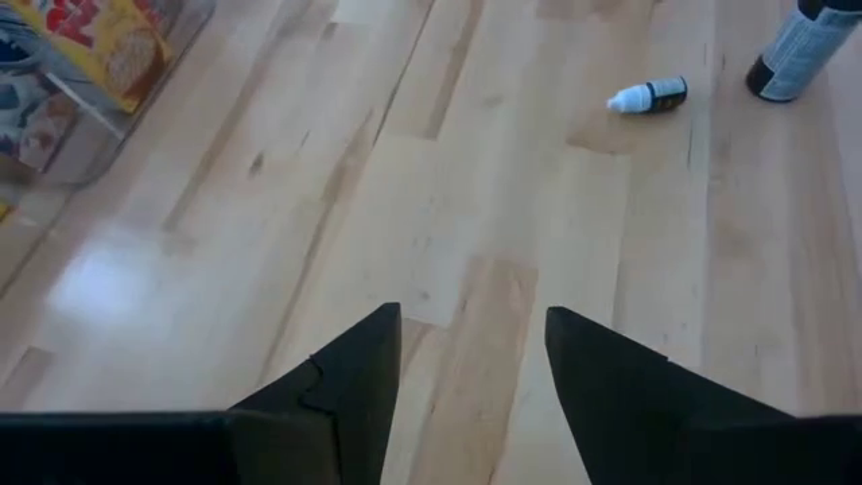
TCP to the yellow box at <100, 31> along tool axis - 258 mm.
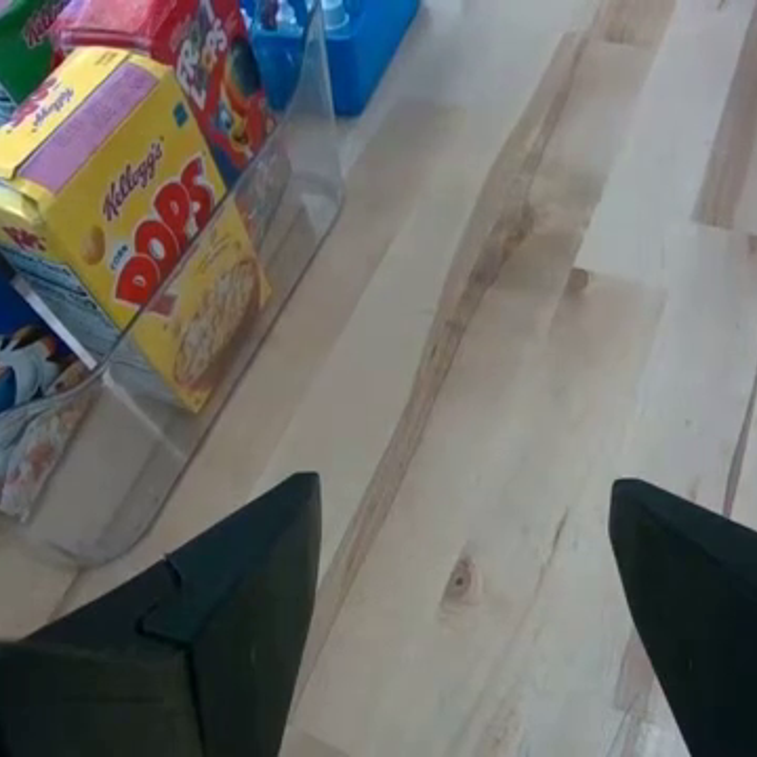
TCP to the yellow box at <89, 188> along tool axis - 119 mm.
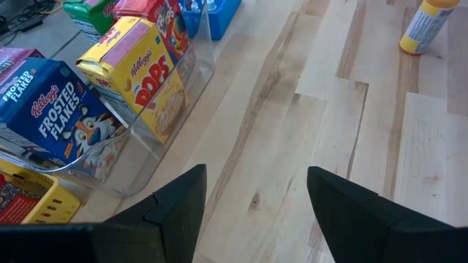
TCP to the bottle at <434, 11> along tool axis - 213 mm.
